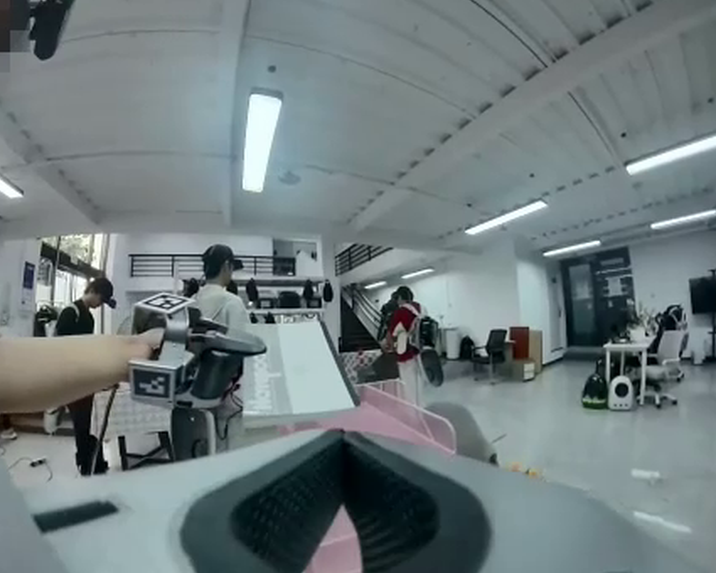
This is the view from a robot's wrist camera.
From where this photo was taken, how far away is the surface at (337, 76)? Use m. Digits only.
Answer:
1.522
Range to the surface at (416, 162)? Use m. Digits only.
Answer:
2.603
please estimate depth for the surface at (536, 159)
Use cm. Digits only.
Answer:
237.2
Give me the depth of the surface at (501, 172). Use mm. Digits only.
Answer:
2703
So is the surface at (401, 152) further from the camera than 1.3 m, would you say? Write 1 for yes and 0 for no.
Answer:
1
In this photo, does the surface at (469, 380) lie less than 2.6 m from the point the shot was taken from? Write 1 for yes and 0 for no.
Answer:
0
